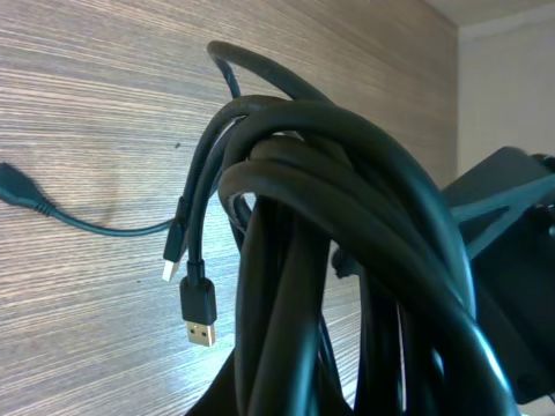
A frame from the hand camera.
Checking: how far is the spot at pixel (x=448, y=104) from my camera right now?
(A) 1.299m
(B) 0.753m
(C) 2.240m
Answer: (B)
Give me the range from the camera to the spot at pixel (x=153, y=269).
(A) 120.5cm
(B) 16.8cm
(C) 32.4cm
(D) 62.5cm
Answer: (C)
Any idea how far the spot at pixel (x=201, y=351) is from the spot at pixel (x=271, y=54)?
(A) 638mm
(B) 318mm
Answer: (B)
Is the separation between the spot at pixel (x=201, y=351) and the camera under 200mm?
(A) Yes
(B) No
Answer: (B)
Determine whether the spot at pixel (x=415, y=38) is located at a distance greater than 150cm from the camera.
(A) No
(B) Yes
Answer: (A)
